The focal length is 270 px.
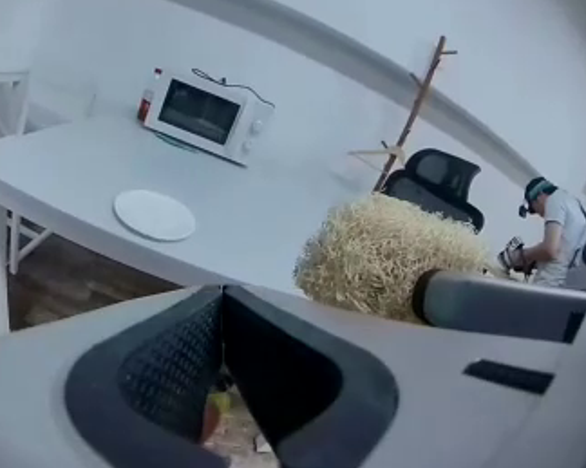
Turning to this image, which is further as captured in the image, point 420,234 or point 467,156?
point 467,156

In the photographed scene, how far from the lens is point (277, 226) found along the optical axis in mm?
659

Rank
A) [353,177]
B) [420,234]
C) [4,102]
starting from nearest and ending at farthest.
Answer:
[420,234] → [4,102] → [353,177]

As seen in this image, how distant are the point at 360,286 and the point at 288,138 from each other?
53.85 inches

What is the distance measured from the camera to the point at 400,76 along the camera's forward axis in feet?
4.442

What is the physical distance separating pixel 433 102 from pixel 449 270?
177.1 centimetres

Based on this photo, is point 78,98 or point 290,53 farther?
point 290,53

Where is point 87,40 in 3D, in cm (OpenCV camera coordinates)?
(-99.9, -92.9, 86.3)

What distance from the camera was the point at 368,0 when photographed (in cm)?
102.1

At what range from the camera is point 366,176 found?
1.624 metres

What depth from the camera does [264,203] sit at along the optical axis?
74.7 cm

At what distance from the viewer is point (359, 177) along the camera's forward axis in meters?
1.617

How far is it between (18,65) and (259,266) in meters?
1.403

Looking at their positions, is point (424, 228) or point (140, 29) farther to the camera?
point (140, 29)

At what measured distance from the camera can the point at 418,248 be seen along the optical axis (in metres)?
0.121

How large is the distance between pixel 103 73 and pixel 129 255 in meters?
1.221

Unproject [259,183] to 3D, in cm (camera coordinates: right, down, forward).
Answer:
(-10.6, -16.3, 88.3)

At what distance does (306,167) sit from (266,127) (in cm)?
62.0

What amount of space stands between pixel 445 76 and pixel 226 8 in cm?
123.6

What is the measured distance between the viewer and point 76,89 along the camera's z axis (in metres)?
0.784

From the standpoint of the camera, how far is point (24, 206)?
30.1cm

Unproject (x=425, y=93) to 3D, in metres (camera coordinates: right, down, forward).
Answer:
(0.709, -0.661, 1.254)

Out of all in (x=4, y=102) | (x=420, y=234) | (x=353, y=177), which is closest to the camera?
(x=420, y=234)
